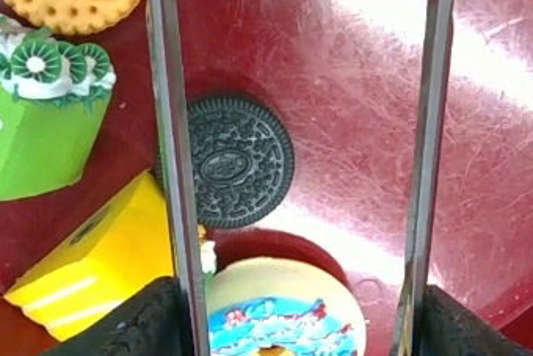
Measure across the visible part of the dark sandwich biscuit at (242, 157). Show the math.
True size: about 4.4 cm
Edge pixels: (237, 93), (249, 224)
Apparent size = sqrt((249 - 237)^2 + (224 - 93)^2) = 132 px
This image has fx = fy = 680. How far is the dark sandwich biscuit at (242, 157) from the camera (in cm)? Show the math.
Depth = focal length * true size / apparent size = 680 * 4.4 / 132 = 22.7 cm
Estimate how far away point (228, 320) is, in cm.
22.2
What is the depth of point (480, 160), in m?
0.248
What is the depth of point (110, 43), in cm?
21.5
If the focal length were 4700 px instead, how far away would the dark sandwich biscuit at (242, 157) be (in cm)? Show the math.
Depth = focal length * true size / apparent size = 4700 * 4.4 / 132 = 156.7 cm
